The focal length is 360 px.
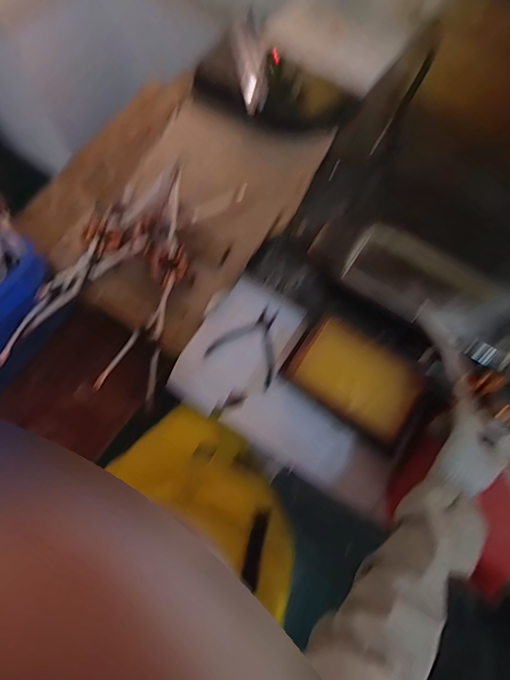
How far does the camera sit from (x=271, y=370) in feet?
2.077

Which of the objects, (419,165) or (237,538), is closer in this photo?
(237,538)

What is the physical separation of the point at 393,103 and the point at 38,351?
0.966 metres

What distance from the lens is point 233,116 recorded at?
33.90 inches

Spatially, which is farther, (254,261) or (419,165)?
(419,165)

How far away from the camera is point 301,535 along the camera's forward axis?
132.9cm

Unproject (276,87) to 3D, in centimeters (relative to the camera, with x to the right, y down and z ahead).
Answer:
(4.8, -56.0, 79.7)

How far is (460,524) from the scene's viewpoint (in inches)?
15.69

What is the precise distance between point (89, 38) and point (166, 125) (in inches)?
32.48

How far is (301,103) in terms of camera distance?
79.1 centimetres

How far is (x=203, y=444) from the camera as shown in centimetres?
60.1

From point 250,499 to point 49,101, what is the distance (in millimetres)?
1684

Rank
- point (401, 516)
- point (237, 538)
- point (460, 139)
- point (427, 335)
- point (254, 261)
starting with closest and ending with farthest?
point (401, 516) < point (237, 538) < point (427, 335) < point (254, 261) < point (460, 139)

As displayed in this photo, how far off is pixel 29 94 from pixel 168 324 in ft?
4.430

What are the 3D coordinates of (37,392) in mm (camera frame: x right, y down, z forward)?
(-438, 107, 724)

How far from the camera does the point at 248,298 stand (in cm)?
66.9

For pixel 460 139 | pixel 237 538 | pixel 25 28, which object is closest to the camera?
pixel 237 538

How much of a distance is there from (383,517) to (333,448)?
119mm

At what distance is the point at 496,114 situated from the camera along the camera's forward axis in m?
0.773

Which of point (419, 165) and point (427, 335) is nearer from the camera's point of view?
point (427, 335)

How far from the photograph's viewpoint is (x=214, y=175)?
77.1 cm

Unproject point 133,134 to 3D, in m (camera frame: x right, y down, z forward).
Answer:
(-0.280, -0.474, 0.828)

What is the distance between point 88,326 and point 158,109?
538 millimetres
